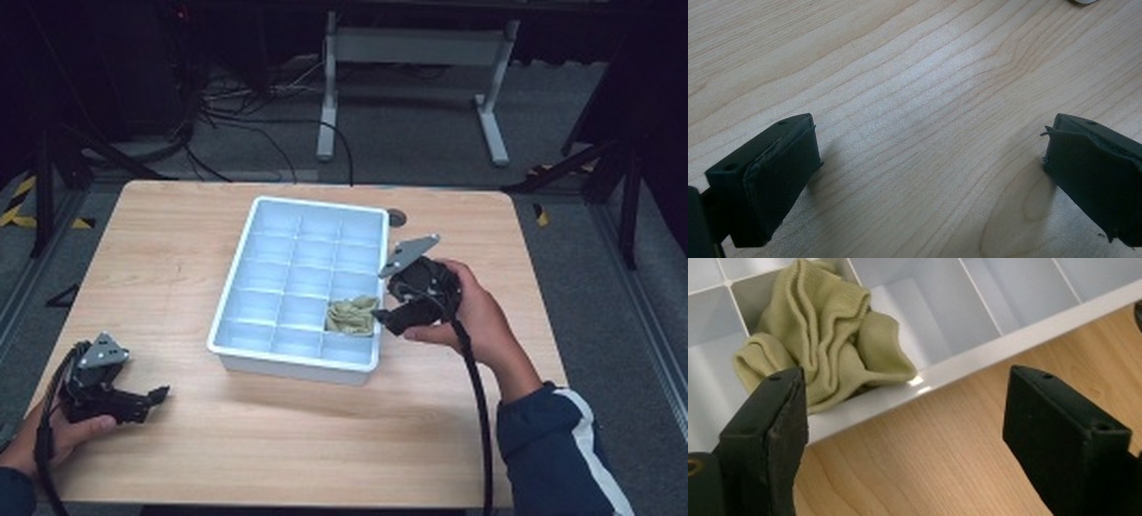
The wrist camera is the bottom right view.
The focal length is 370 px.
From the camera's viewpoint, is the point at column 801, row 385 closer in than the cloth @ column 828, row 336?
yes

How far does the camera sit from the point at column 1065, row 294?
about 22.3 cm

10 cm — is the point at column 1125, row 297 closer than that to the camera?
no

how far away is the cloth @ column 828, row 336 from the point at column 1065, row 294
about 14.9 cm

